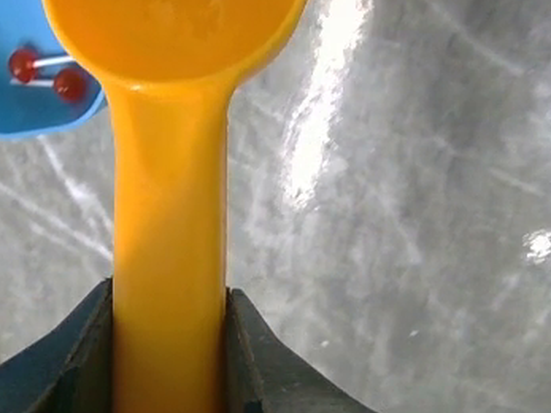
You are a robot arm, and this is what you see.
The z-distance from the camera to the spot at pixel (38, 154) is 32 cm.
The z-distance from the camera to the spot at pixel (547, 165) is 24 cm.
The z-distance from the camera to the spot at pixel (273, 88) is 26 cm.
